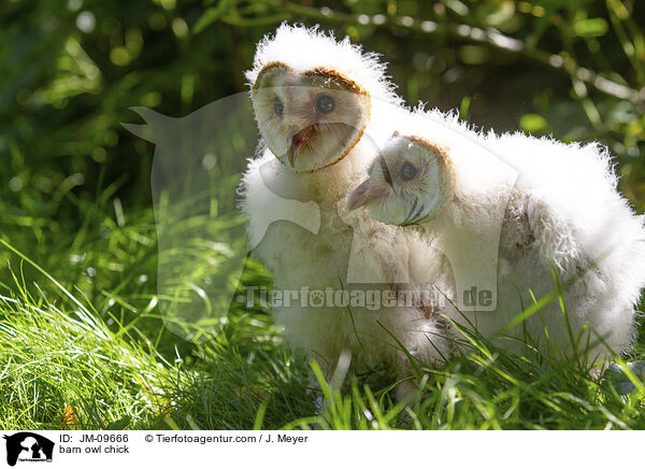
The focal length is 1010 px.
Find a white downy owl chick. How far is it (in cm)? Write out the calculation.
Pixel: (321, 170)
Edges: (302, 28), (354, 360)
Apparent size = √((354 − 302)² + (360 − 28)²) = 336 px
Real size ≈ 22.0 cm
Distance from the camera = focal length × real size / apparent size = 1010 × 22.0 / 336 = 66.1 cm
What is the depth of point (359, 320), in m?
0.674
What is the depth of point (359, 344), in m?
0.682
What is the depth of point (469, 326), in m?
0.672
